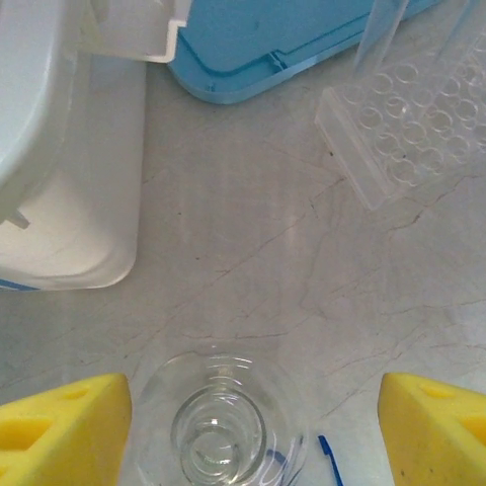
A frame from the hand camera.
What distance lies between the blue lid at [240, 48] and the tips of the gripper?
about 10.1 in

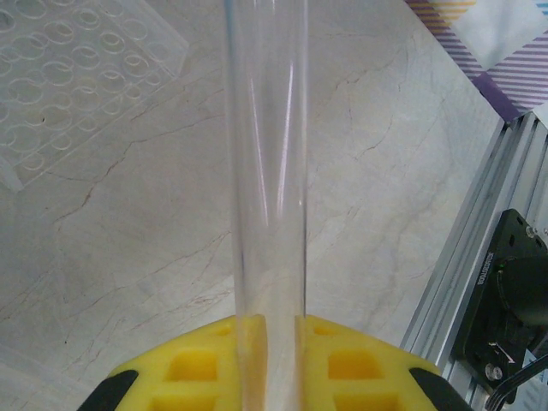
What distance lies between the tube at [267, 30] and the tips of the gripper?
about 10.1 in

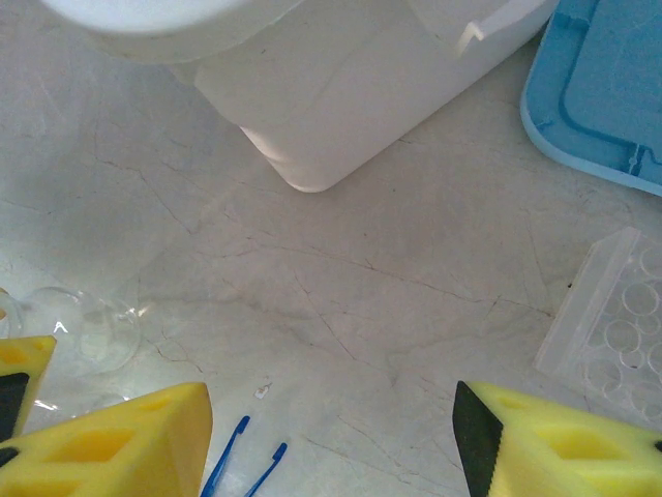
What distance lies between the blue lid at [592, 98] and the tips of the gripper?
about 9.3 in

